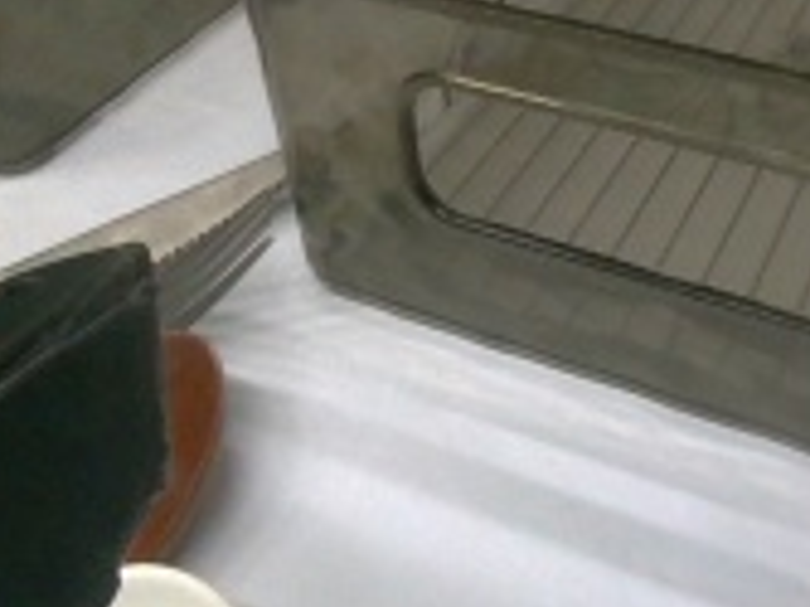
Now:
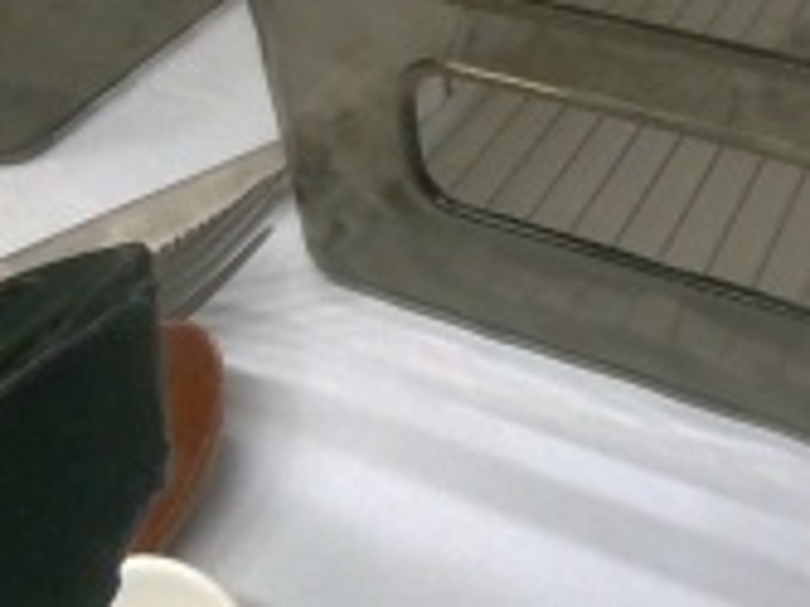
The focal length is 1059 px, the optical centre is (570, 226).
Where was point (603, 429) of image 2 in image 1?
[602, 438]
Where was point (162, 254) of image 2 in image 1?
[163, 264]
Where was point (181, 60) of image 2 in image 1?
[182, 71]
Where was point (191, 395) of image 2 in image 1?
[192, 405]
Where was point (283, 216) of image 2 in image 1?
[284, 226]
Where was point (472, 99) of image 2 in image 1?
[471, 110]
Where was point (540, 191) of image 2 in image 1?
[538, 202]
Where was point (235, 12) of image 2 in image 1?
[235, 23]
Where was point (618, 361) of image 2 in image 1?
[616, 370]
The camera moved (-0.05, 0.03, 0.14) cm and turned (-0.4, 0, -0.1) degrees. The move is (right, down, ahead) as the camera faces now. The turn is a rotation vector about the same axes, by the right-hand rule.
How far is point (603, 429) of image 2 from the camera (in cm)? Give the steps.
In image 1: (602, 438)
Lens distortion: small
Corrected for the turn = (602, 438) rotated by (0.4, 0, 0.1) degrees = (602, 430)
Parallax in x = 602 - 603 = -1 px, too small to triangulate
Estimated depth: about 19.3 cm
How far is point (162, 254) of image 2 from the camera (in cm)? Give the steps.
In image 1: (163, 264)
Lens distortion: small
Corrected for the turn = (163, 264) rotated by (0.4, 0, 0.1) degrees = (163, 256)
Parallax in y = 256 - 254 = 2 px, too small to triangulate
Estimated depth: about 22.0 cm
